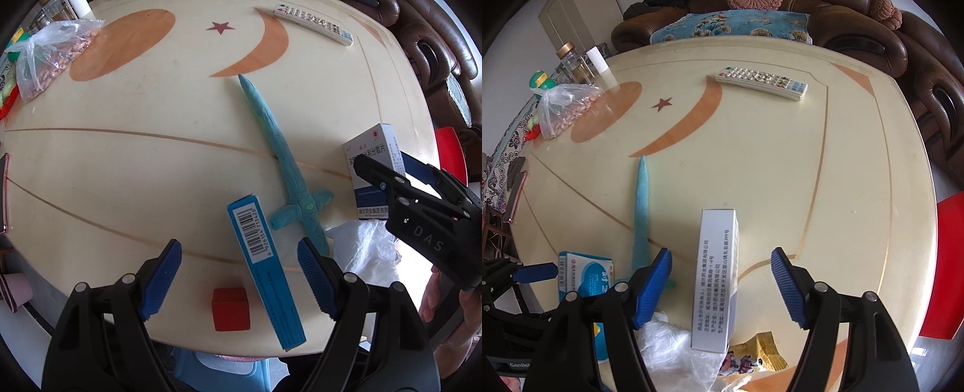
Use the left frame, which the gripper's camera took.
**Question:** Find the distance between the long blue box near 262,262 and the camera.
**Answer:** Approximately 97 millimeters.

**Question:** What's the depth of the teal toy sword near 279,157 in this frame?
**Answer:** Approximately 159 millimeters.

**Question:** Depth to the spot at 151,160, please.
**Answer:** Approximately 157 millimeters.

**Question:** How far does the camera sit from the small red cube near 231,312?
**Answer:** Approximately 121 millimeters.

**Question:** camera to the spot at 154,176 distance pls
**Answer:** Approximately 156 millimeters.

